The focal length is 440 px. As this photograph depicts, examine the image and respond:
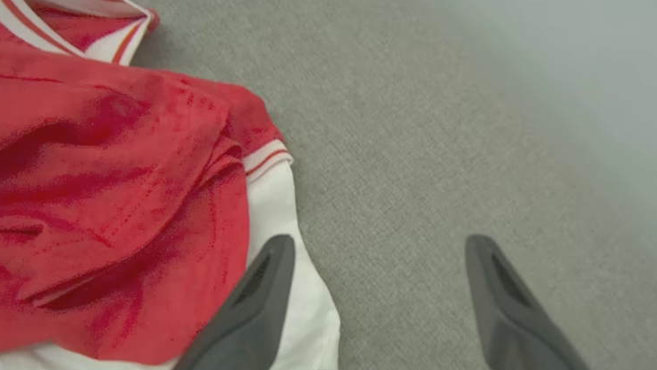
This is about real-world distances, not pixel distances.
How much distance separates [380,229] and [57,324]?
0.151m

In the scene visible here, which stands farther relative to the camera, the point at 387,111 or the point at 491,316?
the point at 387,111

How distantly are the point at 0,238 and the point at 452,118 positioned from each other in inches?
9.64

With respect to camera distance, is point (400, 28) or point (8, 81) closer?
point (8, 81)

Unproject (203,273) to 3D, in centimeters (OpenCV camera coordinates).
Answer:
(-5.2, 3.7, 18.6)

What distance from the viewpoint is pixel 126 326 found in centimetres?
18.1

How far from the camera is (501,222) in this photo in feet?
0.831

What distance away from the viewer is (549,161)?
0.958 ft

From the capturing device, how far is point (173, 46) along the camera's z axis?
265 mm

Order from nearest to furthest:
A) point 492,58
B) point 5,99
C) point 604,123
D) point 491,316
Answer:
1. point 491,316
2. point 5,99
3. point 604,123
4. point 492,58

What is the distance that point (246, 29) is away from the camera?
0.922ft

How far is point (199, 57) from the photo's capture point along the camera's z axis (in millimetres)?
265

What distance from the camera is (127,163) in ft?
0.595

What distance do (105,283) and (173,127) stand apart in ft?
0.232

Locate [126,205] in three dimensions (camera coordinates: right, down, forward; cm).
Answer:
(-8.0, 0.9, 18.1)

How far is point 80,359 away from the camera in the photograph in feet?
0.596

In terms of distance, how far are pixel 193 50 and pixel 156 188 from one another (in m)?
0.114

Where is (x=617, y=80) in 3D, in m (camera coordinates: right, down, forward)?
(0.282, -0.103, 0.398)

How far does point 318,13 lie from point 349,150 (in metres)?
0.108

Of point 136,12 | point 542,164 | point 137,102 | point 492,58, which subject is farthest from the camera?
point 492,58

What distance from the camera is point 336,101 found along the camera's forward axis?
0.269 metres

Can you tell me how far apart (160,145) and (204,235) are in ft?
0.136

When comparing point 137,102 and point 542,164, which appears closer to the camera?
point 137,102
